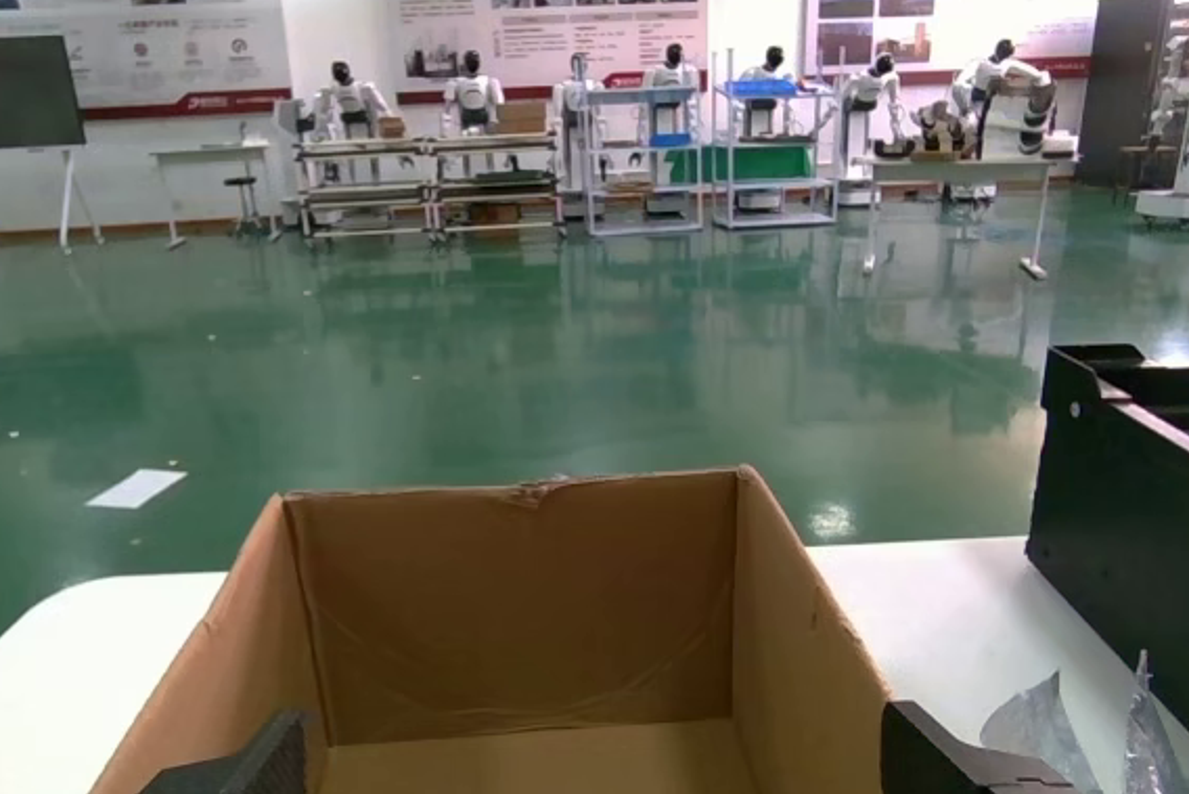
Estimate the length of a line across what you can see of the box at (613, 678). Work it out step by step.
Real span ≈ 24.5 cm
Edges: (160, 684), (878, 676)
Apparent span = √((878 − 160)² + (684 − 676)²) = 718 px
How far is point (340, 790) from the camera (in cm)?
42.6
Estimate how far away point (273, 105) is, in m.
6.357
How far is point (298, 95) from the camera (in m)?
6.362
